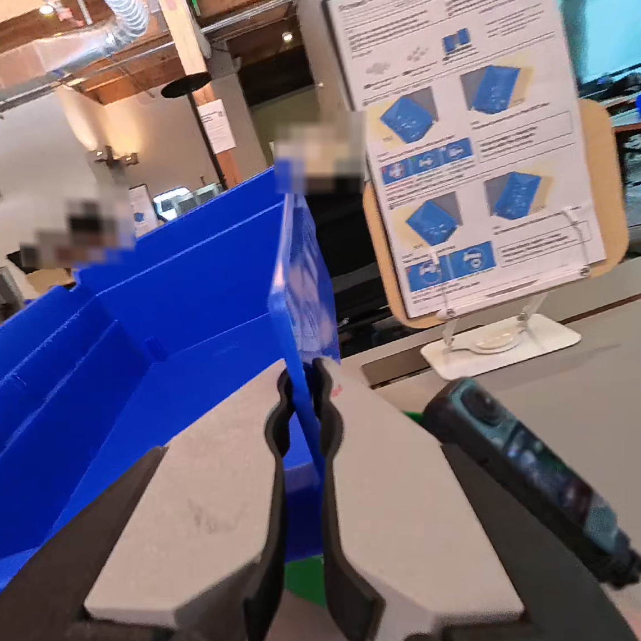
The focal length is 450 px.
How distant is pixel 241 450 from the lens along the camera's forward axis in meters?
0.090

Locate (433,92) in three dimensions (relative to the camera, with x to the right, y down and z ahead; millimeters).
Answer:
(151, -296, 685)

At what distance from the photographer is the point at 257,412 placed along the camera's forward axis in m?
0.101

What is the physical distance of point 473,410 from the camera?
230mm

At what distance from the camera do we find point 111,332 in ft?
1.234

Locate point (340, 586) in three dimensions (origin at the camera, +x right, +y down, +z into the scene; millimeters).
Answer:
(3, 43, 66)

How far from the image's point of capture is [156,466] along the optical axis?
0.277 feet

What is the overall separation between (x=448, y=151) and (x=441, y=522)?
0.678m

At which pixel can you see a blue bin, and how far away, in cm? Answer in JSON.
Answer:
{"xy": [3, 474], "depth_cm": 22.7}

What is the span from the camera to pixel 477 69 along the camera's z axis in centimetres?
68.4

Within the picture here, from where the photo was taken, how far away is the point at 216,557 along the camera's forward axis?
2.57 inches

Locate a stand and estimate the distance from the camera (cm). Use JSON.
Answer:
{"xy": [468, 142], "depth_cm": 68.1}

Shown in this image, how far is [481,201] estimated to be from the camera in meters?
0.682
